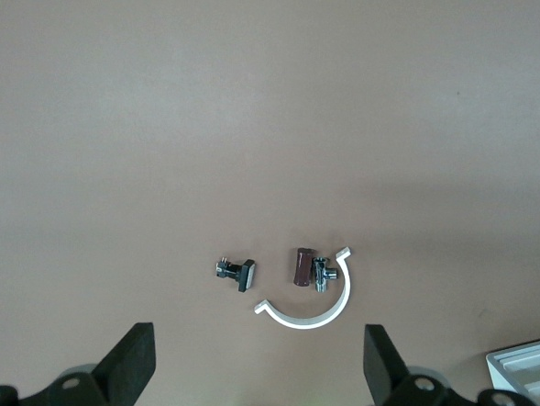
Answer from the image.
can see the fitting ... yes
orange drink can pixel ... no orange drink can in view
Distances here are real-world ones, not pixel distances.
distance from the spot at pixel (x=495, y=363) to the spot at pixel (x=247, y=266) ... 0.463 m
